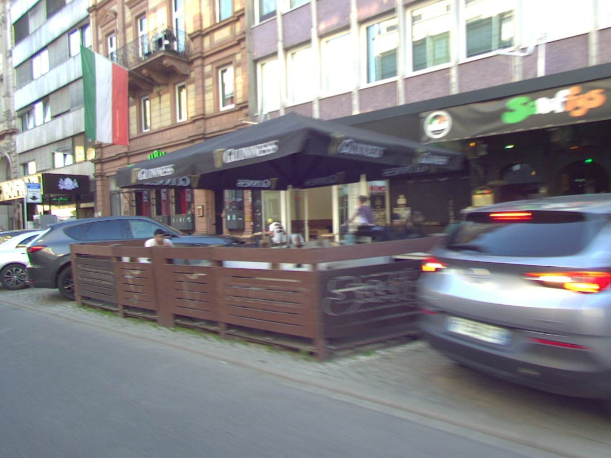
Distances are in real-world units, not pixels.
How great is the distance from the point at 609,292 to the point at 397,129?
8.40 metres

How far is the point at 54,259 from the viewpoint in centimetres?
921

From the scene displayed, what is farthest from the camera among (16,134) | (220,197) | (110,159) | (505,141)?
(16,134)

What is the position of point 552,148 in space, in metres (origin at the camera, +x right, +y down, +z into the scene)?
(5.15, -1.63, 9.32)

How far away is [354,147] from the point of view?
526 cm

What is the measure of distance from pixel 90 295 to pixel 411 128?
763 centimetres

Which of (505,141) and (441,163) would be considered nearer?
(441,163)

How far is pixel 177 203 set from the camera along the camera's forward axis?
19490 millimetres

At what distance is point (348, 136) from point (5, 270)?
1045cm

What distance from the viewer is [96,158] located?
23833 mm

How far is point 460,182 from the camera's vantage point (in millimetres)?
12391

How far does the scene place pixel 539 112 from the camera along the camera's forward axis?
308 inches

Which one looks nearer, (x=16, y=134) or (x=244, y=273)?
(x=244, y=273)

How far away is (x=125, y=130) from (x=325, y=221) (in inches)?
357

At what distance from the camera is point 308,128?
457cm

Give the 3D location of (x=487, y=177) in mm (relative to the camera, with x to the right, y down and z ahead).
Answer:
(4381, -1217, 10784)

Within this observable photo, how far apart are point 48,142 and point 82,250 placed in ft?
78.2

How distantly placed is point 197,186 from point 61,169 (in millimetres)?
22565

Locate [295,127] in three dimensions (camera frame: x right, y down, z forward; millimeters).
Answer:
(-105, -1030, 4729)

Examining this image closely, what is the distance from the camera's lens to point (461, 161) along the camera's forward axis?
24.7 feet

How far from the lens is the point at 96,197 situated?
78.5ft

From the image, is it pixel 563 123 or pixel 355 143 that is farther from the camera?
pixel 563 123

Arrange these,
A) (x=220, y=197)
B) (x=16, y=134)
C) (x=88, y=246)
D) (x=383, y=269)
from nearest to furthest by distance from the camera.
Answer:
(x=383, y=269) < (x=88, y=246) < (x=220, y=197) < (x=16, y=134)
